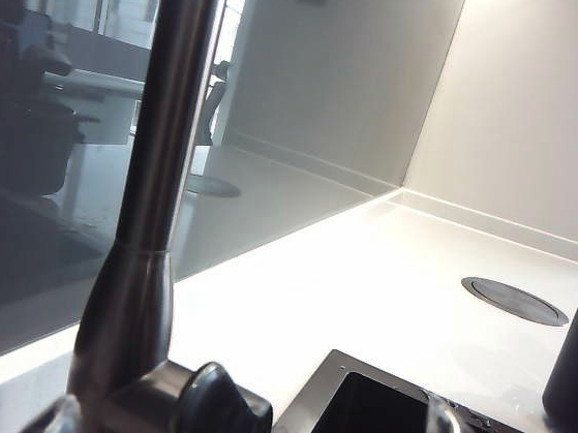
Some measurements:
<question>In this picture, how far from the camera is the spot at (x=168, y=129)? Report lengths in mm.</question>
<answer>182 millimeters.</answer>
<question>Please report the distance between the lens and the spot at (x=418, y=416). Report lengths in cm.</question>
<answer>I'd estimate 40.0 centimeters.</answer>
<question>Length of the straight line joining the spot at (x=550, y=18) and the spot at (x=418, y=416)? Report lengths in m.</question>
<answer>1.183 meters</answer>
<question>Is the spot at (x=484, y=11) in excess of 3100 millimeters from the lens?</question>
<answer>no</answer>
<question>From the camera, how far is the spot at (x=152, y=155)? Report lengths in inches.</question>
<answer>I'd say 7.3 inches.</answer>
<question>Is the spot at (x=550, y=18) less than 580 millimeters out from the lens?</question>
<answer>no</answer>
